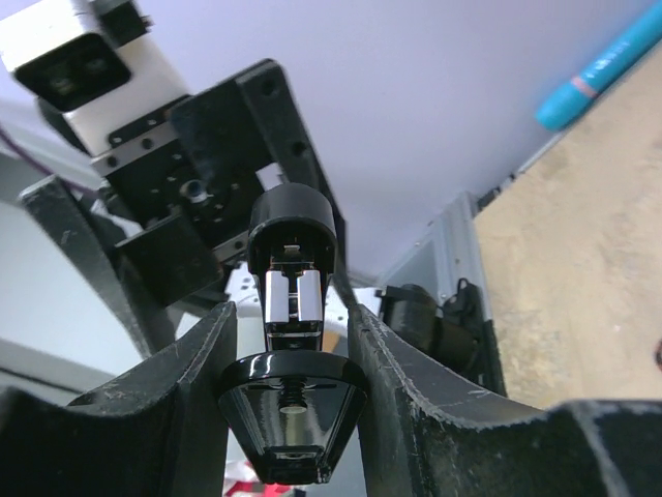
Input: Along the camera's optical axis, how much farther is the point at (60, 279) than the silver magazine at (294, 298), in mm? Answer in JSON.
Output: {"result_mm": 2513}
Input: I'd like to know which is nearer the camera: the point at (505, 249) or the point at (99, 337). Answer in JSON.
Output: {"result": "point at (505, 249)"}
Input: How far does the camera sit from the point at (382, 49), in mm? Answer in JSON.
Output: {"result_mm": 620}
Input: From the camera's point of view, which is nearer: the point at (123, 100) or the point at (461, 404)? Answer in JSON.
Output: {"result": "point at (461, 404)"}
